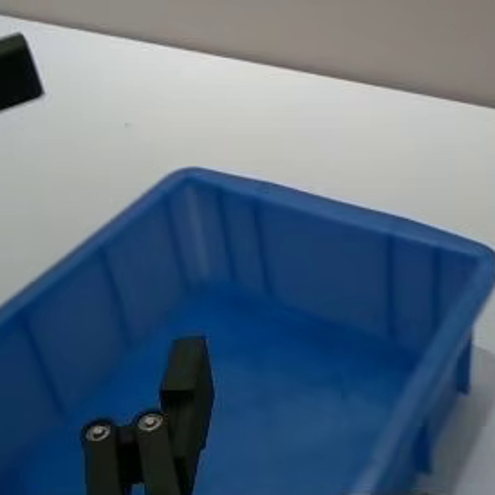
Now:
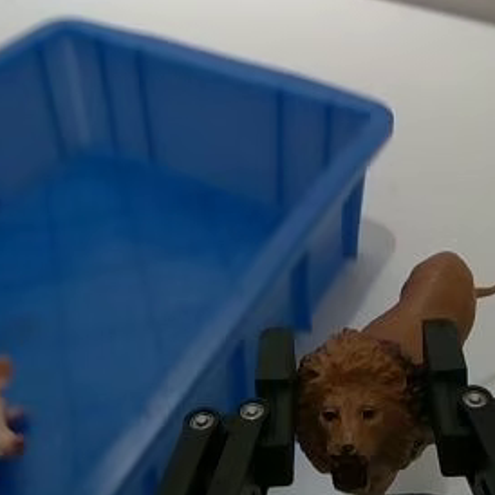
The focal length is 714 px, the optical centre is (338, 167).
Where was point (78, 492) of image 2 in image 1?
out of view
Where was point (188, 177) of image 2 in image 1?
[303, 310]
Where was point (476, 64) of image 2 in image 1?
out of view
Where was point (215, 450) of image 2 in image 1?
on the gripper
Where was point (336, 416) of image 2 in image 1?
out of view
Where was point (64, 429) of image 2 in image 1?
out of view
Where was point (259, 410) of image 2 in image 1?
on the gripper
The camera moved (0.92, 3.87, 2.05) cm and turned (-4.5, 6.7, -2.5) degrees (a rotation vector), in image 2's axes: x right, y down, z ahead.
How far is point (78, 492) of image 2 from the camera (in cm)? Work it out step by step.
Match in image 1: out of view, so can't triangulate
Depth by eye ≈ 16.1 cm
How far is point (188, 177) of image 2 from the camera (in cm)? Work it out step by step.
Match in image 1: (303, 310)
Lens distortion: small
Without the rotation = (303, 310) rotated by (4.5, -6.7, 2.5) degrees = (214, 250)
Disparity in y = 250 − 177 = 73 px
Pixels from centre = 250 − 167 = 83 px
Depth = (focal length × move down − pixels from centre × move ahead) ÷ disparity = (714 × 3.87 − 83 × 2.05) ÷ 73 = (2763.18 − 170.15) ÷ 73 = 2593.03 ÷ 73 = 35.5 cm
